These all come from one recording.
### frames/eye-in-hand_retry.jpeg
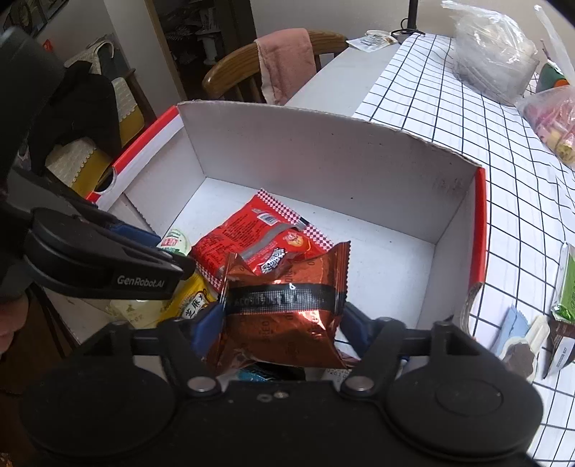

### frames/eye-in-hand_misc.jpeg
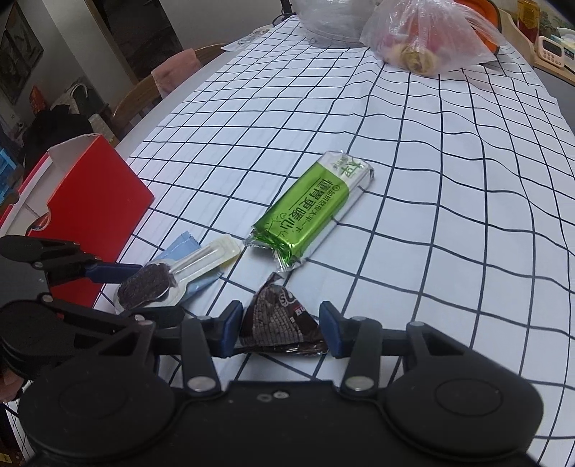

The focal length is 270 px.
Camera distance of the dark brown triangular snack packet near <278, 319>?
5.3 inches
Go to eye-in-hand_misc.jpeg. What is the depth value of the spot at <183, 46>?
36.9 inches
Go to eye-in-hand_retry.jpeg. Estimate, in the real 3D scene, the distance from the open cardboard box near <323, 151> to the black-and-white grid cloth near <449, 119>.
11.8 inches
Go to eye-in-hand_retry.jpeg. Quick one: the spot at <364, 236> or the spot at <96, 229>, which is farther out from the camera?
the spot at <364, 236>
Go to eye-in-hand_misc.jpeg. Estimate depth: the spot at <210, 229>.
9.7 inches
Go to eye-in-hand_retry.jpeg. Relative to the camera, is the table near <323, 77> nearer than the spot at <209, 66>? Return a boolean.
true
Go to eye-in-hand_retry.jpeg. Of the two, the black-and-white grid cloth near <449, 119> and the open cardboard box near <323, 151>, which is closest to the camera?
the open cardboard box
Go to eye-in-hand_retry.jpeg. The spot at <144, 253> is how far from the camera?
4.9 inches
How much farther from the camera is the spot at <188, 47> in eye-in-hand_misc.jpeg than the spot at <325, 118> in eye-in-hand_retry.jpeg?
29.6 inches
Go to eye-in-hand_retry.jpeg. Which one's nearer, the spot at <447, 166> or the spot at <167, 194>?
the spot at <447, 166>
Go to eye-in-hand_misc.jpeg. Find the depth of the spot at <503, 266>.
5.9 inches
